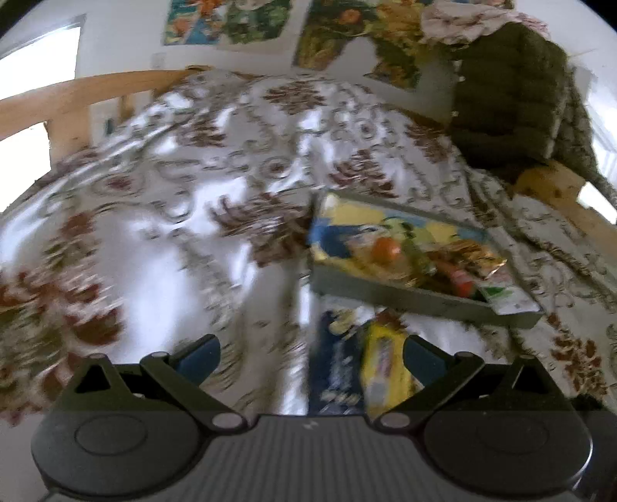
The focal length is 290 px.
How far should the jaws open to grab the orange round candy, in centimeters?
About 3.5 centimetres.

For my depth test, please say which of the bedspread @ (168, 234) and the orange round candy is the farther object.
The orange round candy.

